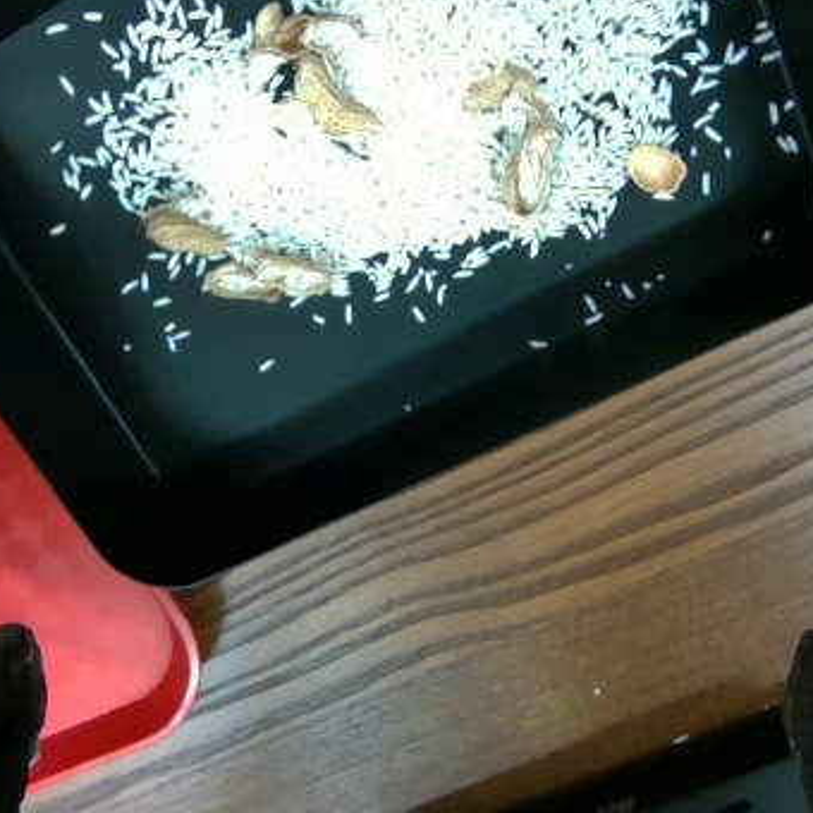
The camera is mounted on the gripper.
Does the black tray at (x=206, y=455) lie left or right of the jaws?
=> Left
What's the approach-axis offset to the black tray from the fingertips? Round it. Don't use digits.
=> Seventeen centimetres
